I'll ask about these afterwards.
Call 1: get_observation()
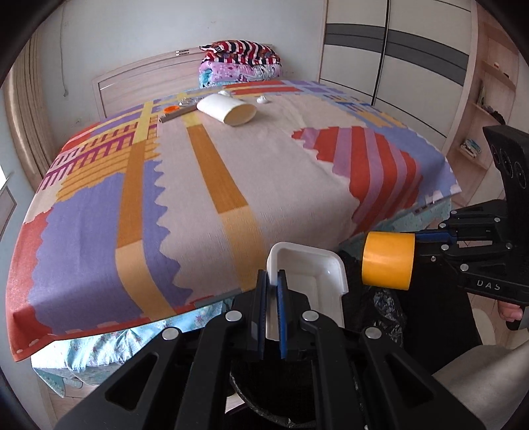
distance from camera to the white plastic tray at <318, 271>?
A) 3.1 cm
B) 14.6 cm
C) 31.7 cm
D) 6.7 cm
B)
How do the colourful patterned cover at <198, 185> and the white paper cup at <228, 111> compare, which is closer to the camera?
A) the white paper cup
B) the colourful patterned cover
B)
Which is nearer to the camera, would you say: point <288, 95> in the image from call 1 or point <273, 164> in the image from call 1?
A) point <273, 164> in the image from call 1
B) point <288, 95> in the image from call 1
A)
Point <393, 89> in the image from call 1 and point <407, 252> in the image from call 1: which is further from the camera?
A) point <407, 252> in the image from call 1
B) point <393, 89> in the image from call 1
B)
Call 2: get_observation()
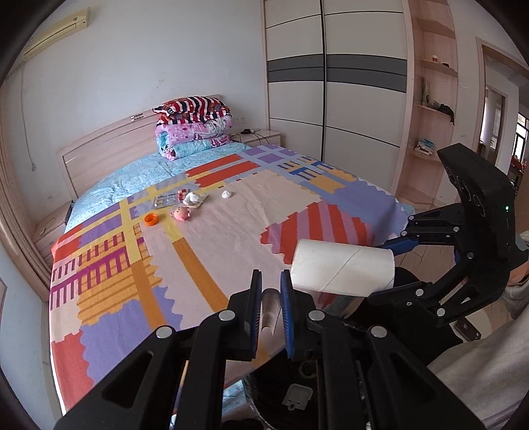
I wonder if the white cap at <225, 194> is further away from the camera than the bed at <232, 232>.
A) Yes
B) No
A)
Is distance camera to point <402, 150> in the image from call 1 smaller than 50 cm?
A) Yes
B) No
A)
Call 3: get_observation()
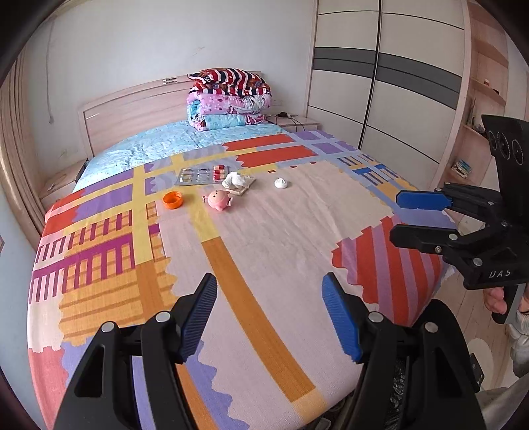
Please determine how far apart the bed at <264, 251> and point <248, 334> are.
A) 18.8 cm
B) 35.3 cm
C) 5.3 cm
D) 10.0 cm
D)
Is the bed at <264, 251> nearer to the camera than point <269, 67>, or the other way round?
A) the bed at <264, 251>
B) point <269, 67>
A)
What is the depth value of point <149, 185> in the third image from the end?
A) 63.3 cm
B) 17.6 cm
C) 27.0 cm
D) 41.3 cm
B)
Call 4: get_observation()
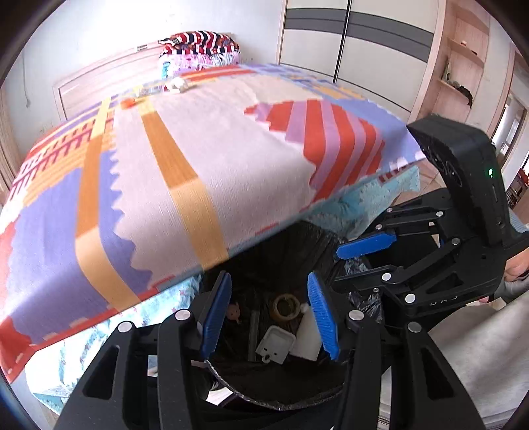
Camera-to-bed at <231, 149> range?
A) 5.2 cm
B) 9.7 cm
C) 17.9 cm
C)
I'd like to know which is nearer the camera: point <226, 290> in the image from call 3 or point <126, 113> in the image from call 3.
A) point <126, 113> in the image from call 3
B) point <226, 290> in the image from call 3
B)
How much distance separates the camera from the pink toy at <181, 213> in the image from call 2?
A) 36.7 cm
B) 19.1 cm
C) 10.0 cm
A)
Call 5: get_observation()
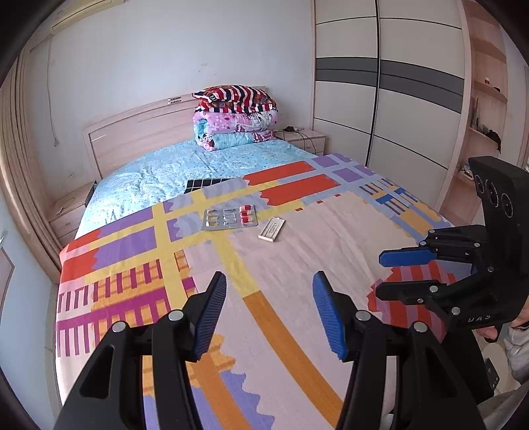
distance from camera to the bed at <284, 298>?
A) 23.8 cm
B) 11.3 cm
A)
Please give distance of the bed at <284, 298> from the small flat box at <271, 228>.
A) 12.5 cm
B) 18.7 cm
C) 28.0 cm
A)
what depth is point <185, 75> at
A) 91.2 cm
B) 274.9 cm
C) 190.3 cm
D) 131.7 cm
D)
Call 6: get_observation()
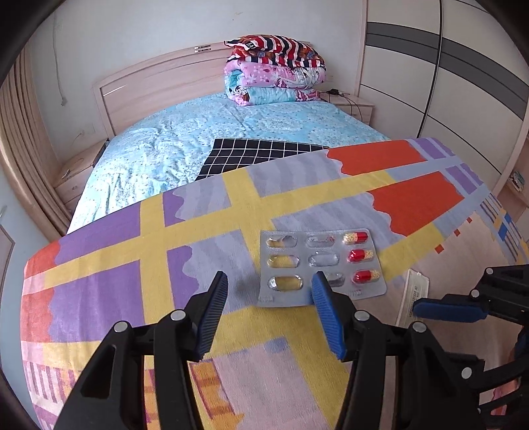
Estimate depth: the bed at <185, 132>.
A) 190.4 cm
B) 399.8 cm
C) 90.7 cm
C)
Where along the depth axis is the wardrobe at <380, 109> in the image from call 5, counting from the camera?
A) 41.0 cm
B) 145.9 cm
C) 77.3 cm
B)
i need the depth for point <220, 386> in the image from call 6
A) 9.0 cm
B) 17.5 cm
A)
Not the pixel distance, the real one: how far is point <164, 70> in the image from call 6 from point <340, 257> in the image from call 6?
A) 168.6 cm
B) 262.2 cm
A)
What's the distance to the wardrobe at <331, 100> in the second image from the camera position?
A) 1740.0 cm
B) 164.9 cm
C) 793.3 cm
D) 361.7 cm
B)
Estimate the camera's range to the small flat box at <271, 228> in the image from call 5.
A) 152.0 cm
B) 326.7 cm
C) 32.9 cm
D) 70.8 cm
C)
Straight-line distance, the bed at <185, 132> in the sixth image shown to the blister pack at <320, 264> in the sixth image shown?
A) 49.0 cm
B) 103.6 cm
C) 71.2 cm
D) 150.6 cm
B)
